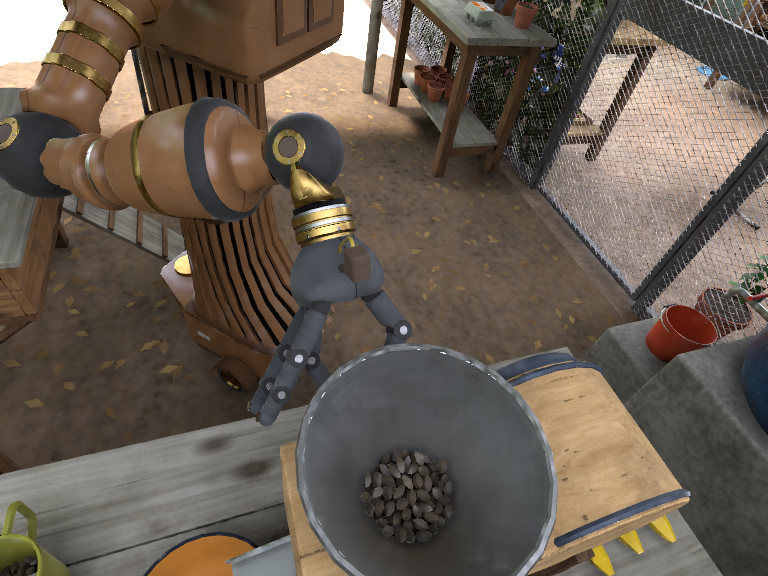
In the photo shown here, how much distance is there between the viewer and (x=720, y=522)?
3.774 ft

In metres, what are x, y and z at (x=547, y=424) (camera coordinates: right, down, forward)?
(0.157, 0.131, 0.435)

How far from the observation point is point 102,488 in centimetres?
63.5

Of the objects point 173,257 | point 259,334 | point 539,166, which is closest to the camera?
point 259,334

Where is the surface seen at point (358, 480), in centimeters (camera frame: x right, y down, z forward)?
(-2.1, 15.9, 37.3)

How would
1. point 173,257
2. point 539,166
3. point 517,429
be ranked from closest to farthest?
point 517,429
point 173,257
point 539,166

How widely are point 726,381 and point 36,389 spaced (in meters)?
2.081

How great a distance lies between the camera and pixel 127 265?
6.354ft

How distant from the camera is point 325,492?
0.324 m

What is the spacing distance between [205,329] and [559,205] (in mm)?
1994

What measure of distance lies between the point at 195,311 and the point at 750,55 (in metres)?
2.088

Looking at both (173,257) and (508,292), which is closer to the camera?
(173,257)

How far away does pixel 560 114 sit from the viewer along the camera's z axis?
244.3cm

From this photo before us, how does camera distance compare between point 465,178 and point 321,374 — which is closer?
point 321,374

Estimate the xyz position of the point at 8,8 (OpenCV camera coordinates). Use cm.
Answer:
(-286.7, -213.4, 345.6)

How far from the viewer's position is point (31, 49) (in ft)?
10.104

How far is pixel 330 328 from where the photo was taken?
186.2 centimetres

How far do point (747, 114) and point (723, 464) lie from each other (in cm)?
433.6

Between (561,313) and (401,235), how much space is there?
85.6 centimetres

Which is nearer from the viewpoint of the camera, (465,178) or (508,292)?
(508,292)

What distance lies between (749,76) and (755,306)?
2.931 ft

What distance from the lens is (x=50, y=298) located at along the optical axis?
5.817 ft

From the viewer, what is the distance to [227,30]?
75.2 cm
